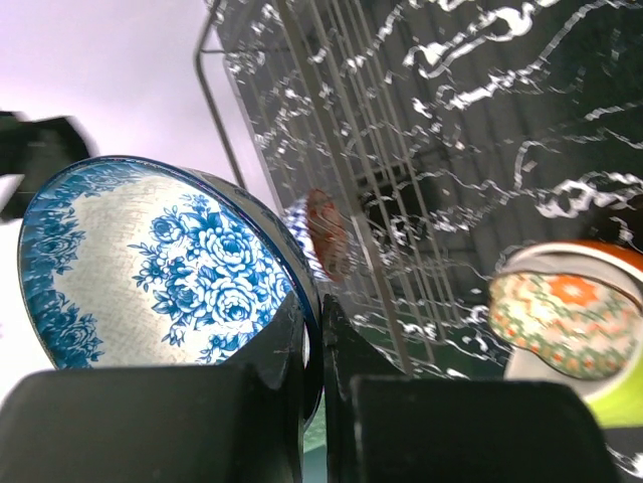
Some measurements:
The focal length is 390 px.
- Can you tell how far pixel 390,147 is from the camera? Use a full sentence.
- The z-distance from the camera to pixel 390,147 is 41.5 centimetres.
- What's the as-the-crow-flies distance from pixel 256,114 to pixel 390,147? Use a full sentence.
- The distance from pixel 256,114 to pixel 390,147 is 34.4 centimetres.
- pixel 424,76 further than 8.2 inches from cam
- yes
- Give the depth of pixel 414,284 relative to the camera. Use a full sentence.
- The z-distance from the camera to pixel 414,284 is 46.8 centimetres.
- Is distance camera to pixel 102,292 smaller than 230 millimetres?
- yes
